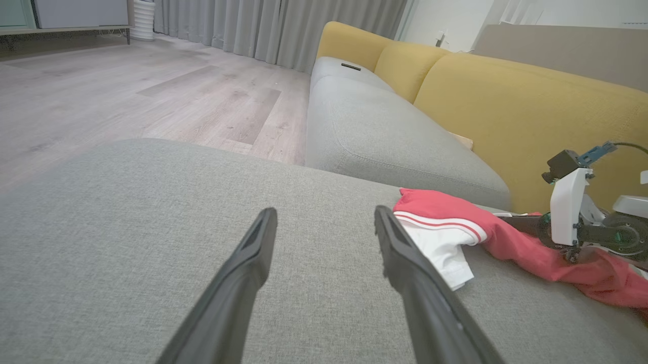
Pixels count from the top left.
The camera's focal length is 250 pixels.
distance from camera to the garment at pixel x=512, y=243? Answer: Approximately 27.0cm
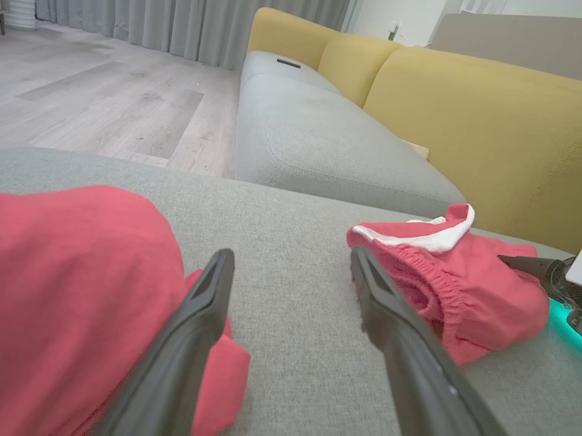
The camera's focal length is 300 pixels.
distance from camera to the wooden floor at pixel x=54, y=90? Answer: Approximately 145.3cm
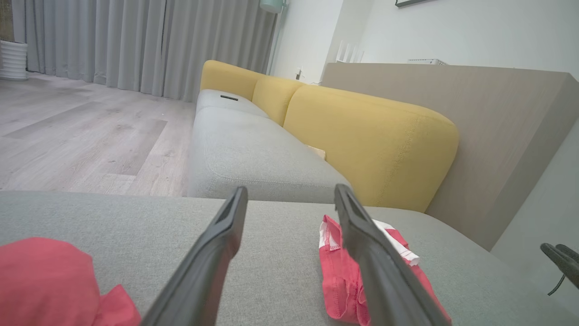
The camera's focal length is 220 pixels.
distance from camera to the yellow backrest at pixel x=362, y=135? Answer: Approximately 90.8cm
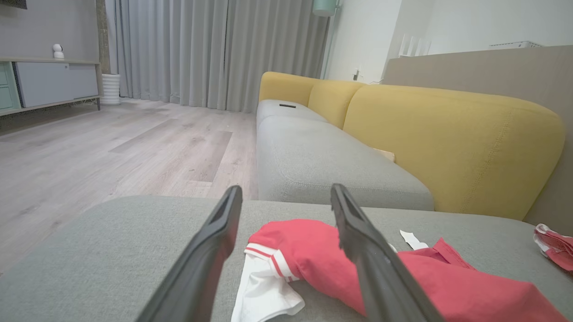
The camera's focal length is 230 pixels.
distance from camera to the garment at pixel x=313, y=254? Answer: Approximately 24.1cm
